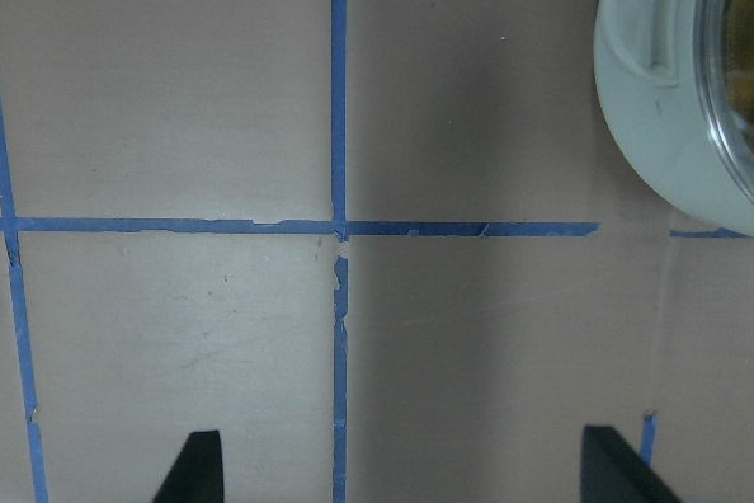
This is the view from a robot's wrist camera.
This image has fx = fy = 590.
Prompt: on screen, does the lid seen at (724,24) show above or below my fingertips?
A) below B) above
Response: B

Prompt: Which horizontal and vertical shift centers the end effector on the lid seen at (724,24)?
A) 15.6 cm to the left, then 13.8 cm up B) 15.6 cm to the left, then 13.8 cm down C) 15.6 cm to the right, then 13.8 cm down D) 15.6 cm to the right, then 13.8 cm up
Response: D

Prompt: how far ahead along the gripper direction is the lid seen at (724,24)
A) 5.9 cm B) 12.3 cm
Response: B

